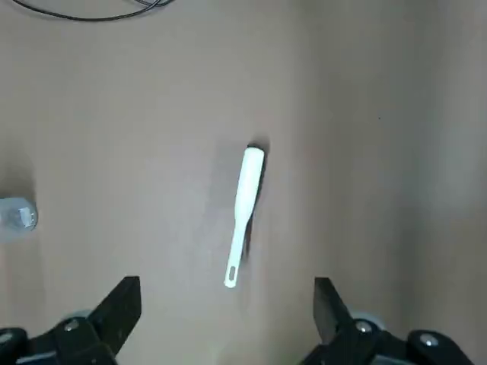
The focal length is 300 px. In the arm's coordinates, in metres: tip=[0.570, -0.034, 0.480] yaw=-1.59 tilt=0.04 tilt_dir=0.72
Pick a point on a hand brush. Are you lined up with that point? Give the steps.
Hand brush: at (245, 213)
Where the gripper would land: (250, 190)
Error right in the picture ≈ -0.010 m
Error up in the picture ≈ -0.047 m
Picture right, in the arm's axes = (cos(yaw), sin(yaw)) = (cos(-1.59), sin(-1.59)) = (-0.019, -1.000)
Picture up, in the arm's axes = (-sin(yaw), cos(yaw)) = (1.000, -0.019)
Move = error right * picture right + error up * picture up = -0.010 * (-0.019, -1.000) + (-0.047) * (1.000, -0.019) = (-0.047, 0.011) m
Target = tip + move = (0.570, -0.034) + (-0.047, 0.011) = (0.523, -0.023) m
Distance to move = sqrt((-0.047)^2 + 0.011^2) = 0.048 m
Lined up (within 0.02 m)? 0.048 >= 0.02, so no
